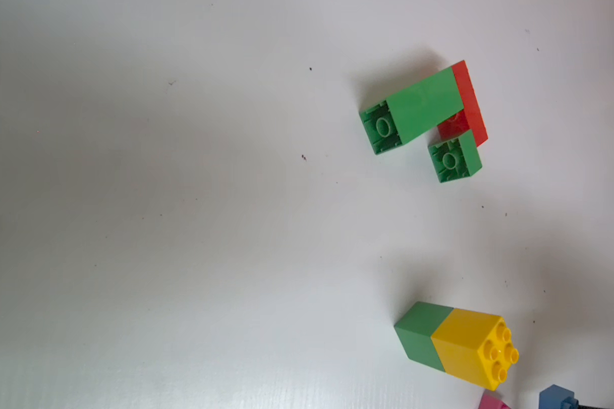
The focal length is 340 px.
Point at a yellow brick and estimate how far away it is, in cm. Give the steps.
Pixel: (472, 336)
Endpoints: (462, 378), (487, 314)
Size in pixels = √((487 − 462)² + (378 − 314)²) = 69 px
True size ≈ 4.3 cm
Distance from the camera = focal length × true size ÷ size in pixels = 340 × 4.3 ÷ 69 = 21.2 cm
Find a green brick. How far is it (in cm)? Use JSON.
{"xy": [415, 327], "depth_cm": 24.6}
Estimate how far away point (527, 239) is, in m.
0.372
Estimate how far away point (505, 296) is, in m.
0.346
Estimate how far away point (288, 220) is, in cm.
21.2
